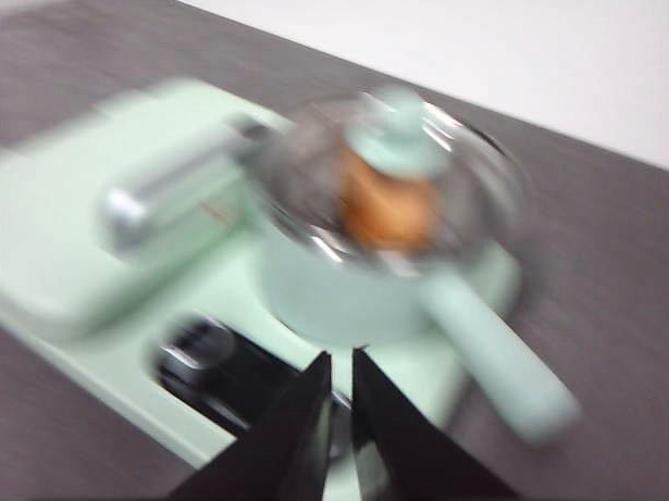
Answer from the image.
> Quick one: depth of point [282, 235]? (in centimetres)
about 25.7 centimetres
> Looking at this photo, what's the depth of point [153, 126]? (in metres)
about 0.402 metres
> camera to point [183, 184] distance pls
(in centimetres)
about 29.8 centimetres
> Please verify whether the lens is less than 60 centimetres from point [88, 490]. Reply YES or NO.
YES
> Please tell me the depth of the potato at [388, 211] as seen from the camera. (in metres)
about 0.287 metres
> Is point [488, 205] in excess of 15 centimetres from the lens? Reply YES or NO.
YES
